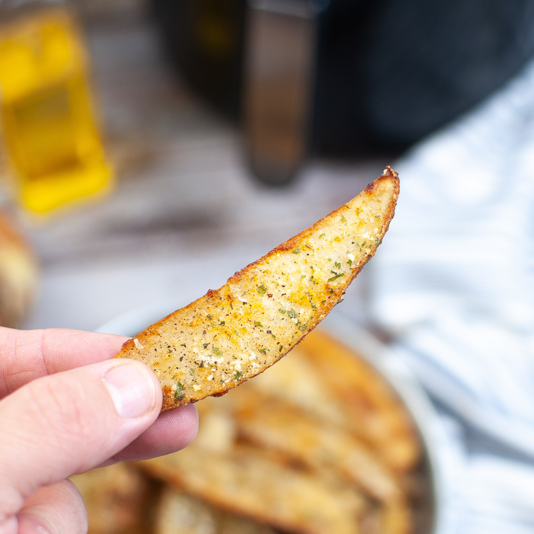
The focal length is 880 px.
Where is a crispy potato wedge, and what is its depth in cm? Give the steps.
Position in the image: (264, 304)
Edges: (160, 381), (397, 195)
Apparent size = sqrt((397 - 160)^2 + (381 - 195)^2) = 301 px
True size: about 7.4 cm
Depth = focal length * true size / apparent size = 880 * 7.4 / 301 = 21.6 cm
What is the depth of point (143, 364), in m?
0.213
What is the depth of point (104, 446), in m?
0.213
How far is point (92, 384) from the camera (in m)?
0.212
